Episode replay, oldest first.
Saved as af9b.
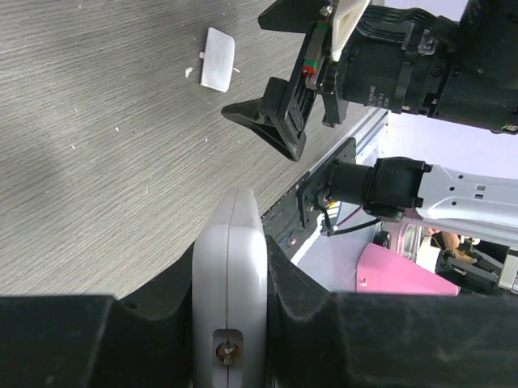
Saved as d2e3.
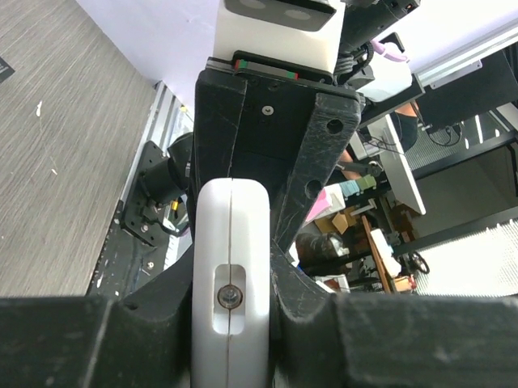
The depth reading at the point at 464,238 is 4.23 metres.
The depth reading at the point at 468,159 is 4.74 metres.
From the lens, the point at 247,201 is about 0.08 metres away.
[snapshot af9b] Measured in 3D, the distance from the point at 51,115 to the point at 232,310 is 0.19 metres.
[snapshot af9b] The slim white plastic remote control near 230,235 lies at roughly 0.08 metres from the camera.
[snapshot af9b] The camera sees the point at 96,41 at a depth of 0.22 metres.
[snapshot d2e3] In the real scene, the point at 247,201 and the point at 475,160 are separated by 5.70 metres, point to point.
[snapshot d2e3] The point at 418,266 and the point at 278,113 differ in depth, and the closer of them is the point at 278,113.
